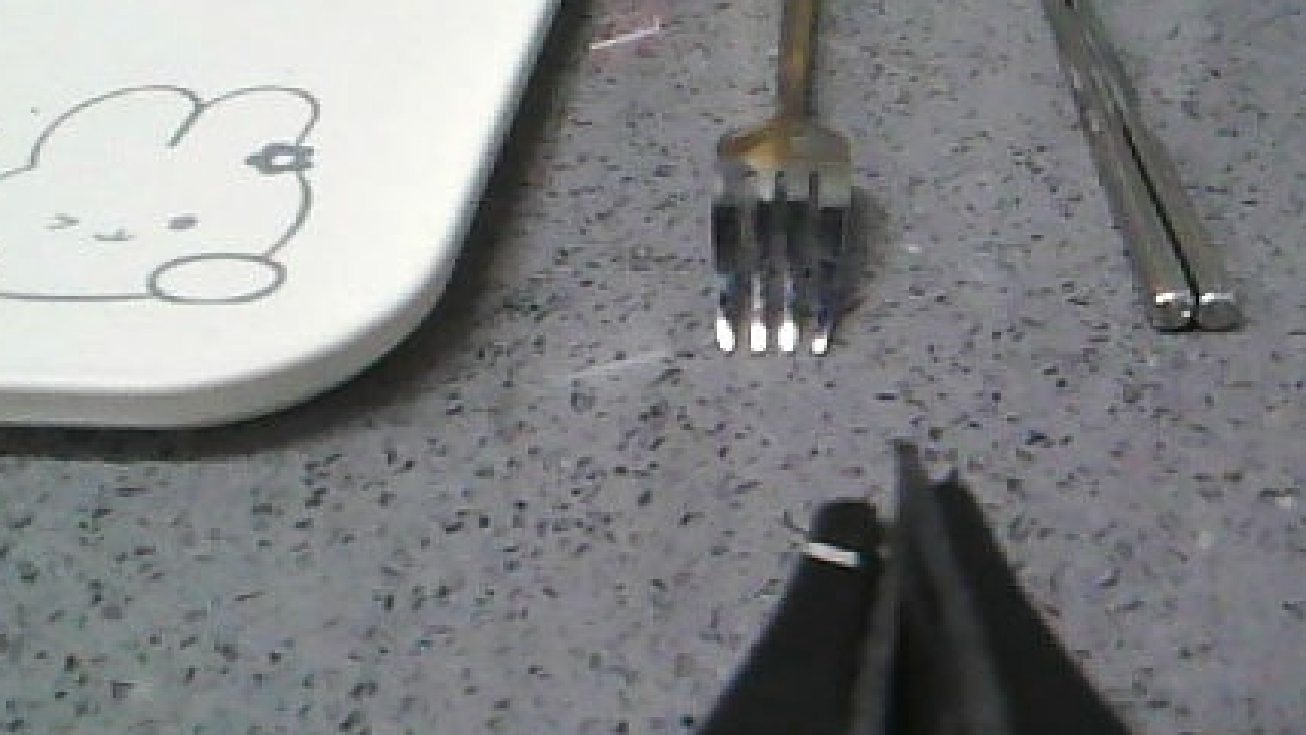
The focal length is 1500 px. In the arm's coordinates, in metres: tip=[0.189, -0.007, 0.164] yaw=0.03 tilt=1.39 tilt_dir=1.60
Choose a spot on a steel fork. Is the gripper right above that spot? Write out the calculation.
Steel fork: pixel (788, 160)
Going straight down, the gripper lands: below the image
Gap right in the image ≈ -0.019 m
Gap up in the image ≈ 0.151 m
Image right, in the arm's axes = (cos(yaw), sin(yaw)) = (cos(0.03), sin(0.03)) = (1.000, 0.030)
Image up, in the arm's axes = (-sin(yaw), cos(yaw)) = (-0.030, 1.000)
Move = gap right × image right + gap up × image up = -0.019 × (1.000, 0.030) + 0.151 × (-0.030, 1.000) = (-0.024, 0.150) m
Goal = tip + move = (0.189, -0.007) + (-0.024, 0.150) = (0.165, 0.143) m
Distance to move = √((-0.024)² + 0.150²) = 0.152 m
Lined up (within 0.02 m)? 0.152 ≥ 0.02, so no
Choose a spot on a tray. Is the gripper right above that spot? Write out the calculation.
Tray: pixel (184, 22)
Going straight down, the gripper lands: below the image
Gap right in the image ≈ -0.151 m
Gap up in the image ≈ 0.210 m
Image right, in the arm's axes = (cos(yaw), sin(yaw)) = (cos(0.03), sin(0.03)) = (1.000, 0.030)
Image up, in the arm's axes = (-sin(yaw), cos(yaw)) = (-0.030, 1.000)
Move = gap right × image right + gap up × image up = -0.151 × (1.000, 0.030) + 0.210 × (-0.030, 1.000) = (-0.157, 0.205) m
Goal = tip + move = (0.189, -0.007) + (-0.157, 0.205) = (0.032, 0.198) m
Distance to move = √((-0.157)² + 0.205²) = 0.258 m
Lined up (within 0.02 m)? 0.258 ≥ 0.02, so no
